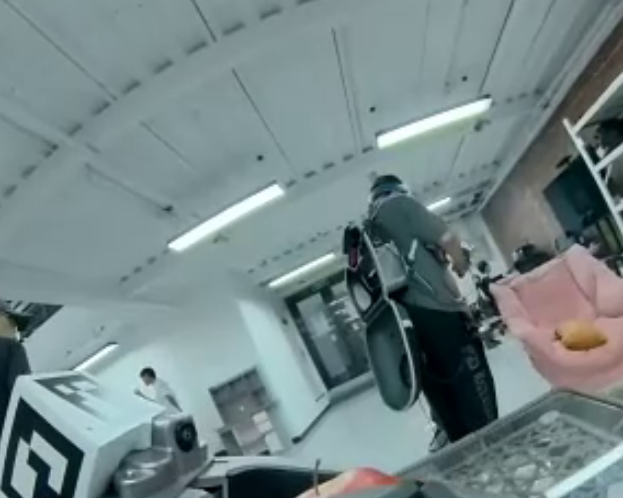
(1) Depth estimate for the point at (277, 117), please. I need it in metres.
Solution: 3.002 m
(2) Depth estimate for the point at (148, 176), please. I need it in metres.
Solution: 3.019 m
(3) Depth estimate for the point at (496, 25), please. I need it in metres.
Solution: 2.498 m
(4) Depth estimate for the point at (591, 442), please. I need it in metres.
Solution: 0.235 m
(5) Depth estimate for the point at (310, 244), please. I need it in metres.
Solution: 5.590 m
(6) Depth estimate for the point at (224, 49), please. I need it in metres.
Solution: 2.090 m
